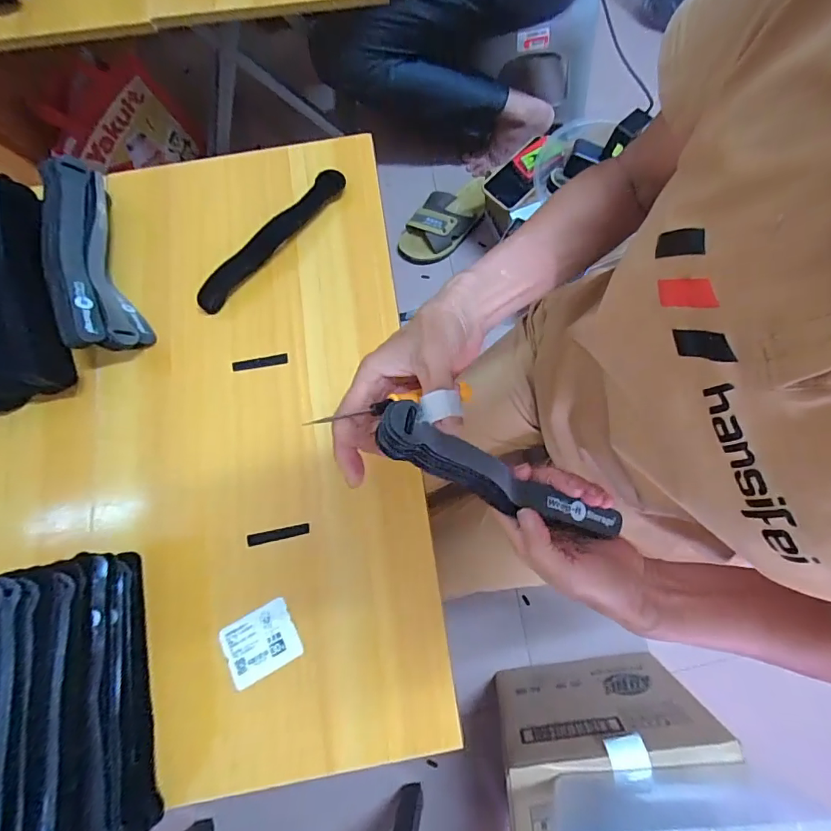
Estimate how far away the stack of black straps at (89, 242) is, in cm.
43.9
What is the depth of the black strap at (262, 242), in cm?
47.2
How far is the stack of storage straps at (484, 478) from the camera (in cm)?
29.8
